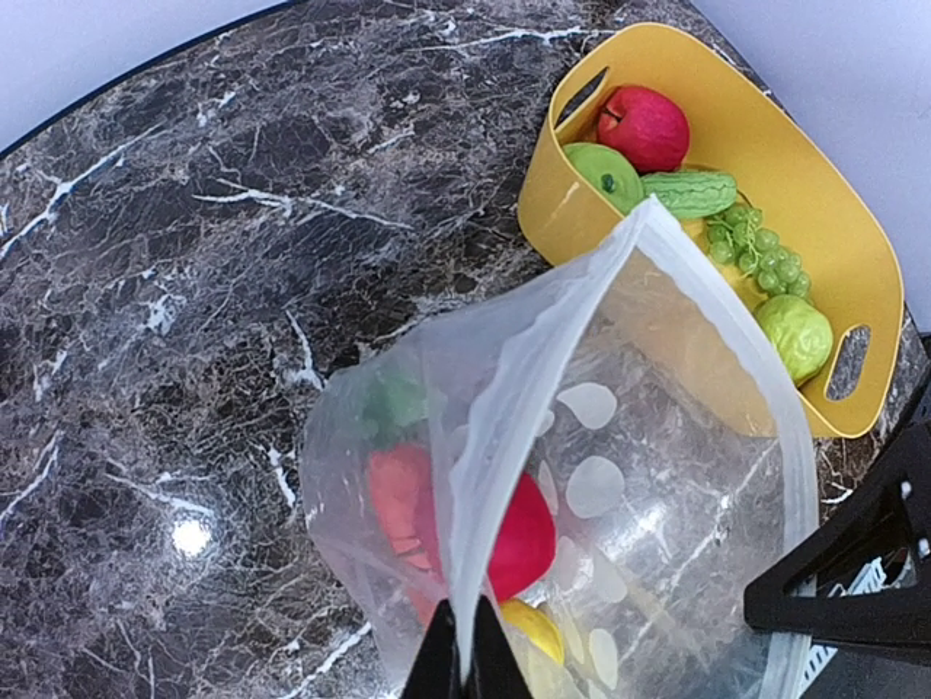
<question>If the gripper's fingertips are the origin and the axes are the camera's (x right, y down, z forward), what are the red apple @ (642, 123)'s coordinates in inches?</question>
<answer>5.7, -9.1, 9.8</answer>
<question>Give the vector from the gripper fingertips to the cucumber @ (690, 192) in inches, in the camera frame with x right, y down, z forward.</question>
<answer>7.4, -7.2, 10.5</answer>
